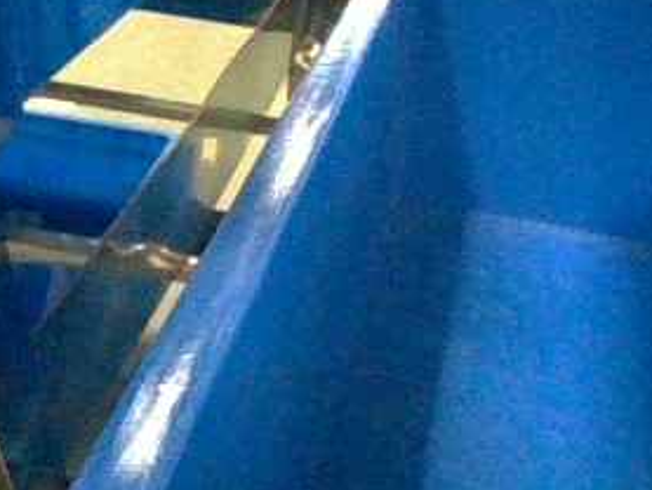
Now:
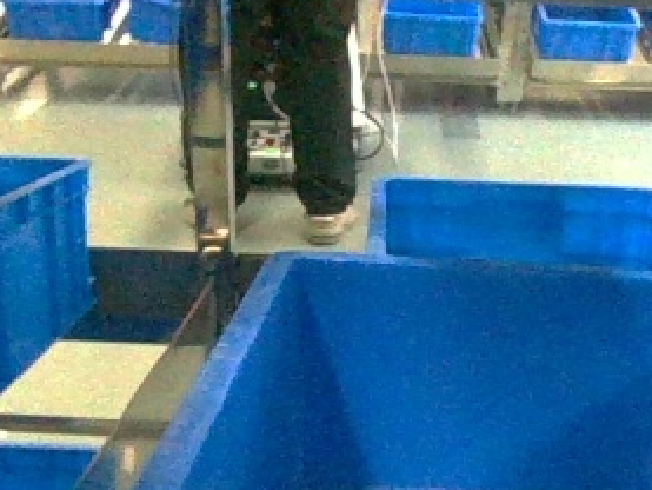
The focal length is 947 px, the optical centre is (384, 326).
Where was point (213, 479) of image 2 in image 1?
[327, 185]
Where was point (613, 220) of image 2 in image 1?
out of view
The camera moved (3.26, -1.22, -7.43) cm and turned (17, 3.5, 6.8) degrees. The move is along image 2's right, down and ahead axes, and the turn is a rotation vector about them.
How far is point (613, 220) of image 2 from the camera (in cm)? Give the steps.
Same point in image 1: out of view, so can't triangulate
Estimated depth ≈ 107.7 cm
